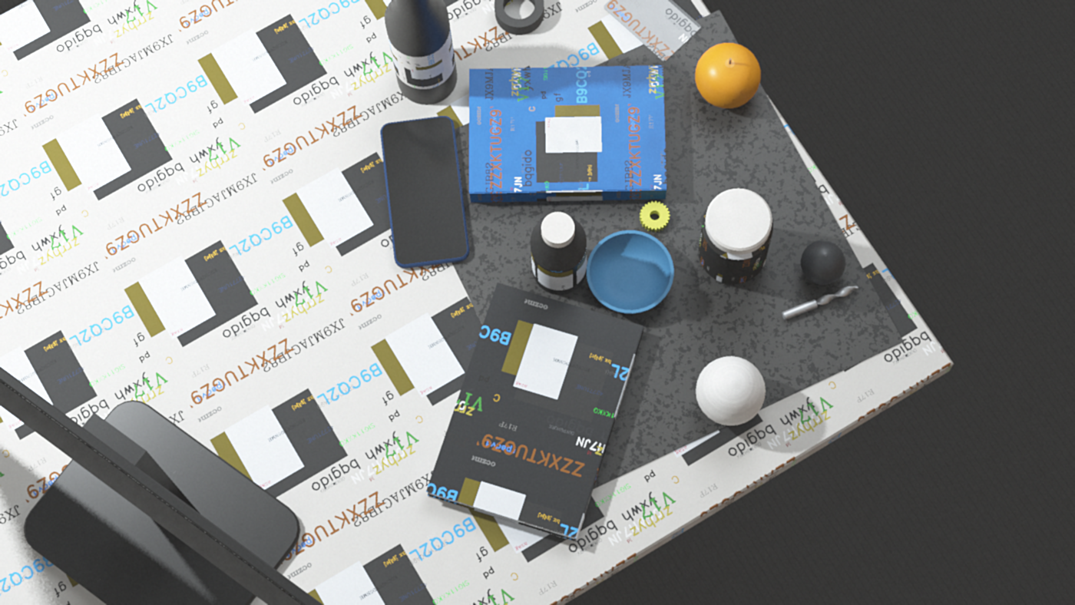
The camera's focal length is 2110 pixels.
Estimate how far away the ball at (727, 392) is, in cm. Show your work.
Physical span ~ 6.2 cm
Endpoints: (706, 414), (754, 366)
Span in pixels = sqrt((754 - 706)**2 + (414 - 366)**2) = 68 px
Depth = focal length * physical span / span in pixels = 2110 * 6.2 / 68 = 192.4 cm
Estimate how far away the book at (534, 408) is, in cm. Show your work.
Physical span ~ 21.4 cm
Endpoints: (500, 518), (568, 304)
Span in pixels = sqrt((568 - 500)**2 + (518 - 304)**2) = 225 px
Depth = focal length * physical span / span in pixels = 2110 * 21.4 / 225 = 200.7 cm
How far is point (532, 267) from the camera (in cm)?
201.1
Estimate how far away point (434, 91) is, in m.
2.061
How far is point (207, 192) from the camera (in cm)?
206.6
